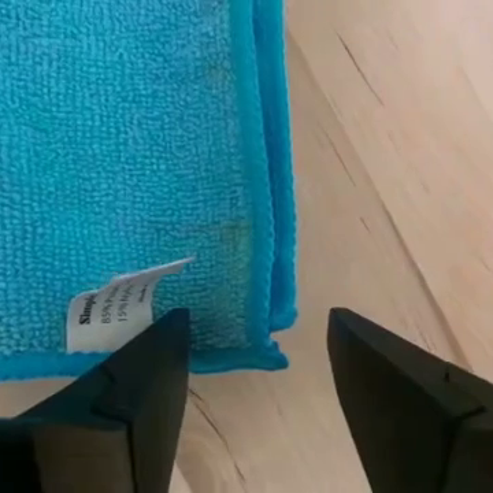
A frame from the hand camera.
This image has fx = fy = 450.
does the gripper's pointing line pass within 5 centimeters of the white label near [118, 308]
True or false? true
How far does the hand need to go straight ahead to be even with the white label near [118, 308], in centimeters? About 0.6 centimeters.
